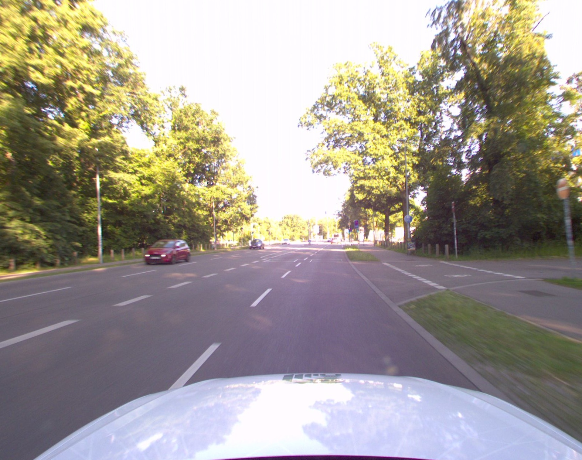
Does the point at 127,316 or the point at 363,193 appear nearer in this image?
the point at 127,316

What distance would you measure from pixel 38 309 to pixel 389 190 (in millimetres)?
35807

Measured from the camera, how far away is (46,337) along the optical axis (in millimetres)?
5768

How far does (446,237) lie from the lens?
2218 cm

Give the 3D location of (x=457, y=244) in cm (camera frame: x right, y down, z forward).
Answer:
(1058, 89, 2215)

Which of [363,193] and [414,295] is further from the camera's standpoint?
[363,193]

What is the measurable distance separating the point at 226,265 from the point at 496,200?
1671 cm

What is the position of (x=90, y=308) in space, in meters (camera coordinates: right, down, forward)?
(-4.42, 1.72, 8.13)

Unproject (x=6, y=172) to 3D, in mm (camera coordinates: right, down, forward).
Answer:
(-15837, -3140, 20893)

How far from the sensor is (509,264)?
16.2 metres

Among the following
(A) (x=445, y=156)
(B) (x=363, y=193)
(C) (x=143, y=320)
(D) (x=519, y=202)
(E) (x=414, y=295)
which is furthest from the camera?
(B) (x=363, y=193)

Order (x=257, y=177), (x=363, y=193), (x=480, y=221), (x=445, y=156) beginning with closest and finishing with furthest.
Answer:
(x=480, y=221) → (x=445, y=156) → (x=363, y=193) → (x=257, y=177)

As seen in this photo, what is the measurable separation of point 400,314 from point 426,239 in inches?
751

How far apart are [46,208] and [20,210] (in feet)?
4.53

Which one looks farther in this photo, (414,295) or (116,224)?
(116,224)

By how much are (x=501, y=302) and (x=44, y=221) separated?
24.4 m

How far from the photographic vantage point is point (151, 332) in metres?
5.98

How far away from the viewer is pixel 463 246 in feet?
72.6

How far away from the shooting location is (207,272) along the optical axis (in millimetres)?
16603

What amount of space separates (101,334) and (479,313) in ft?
20.8

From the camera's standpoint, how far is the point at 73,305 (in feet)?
28.2

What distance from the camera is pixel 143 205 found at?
3708cm

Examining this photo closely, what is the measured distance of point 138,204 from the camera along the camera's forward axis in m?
39.7
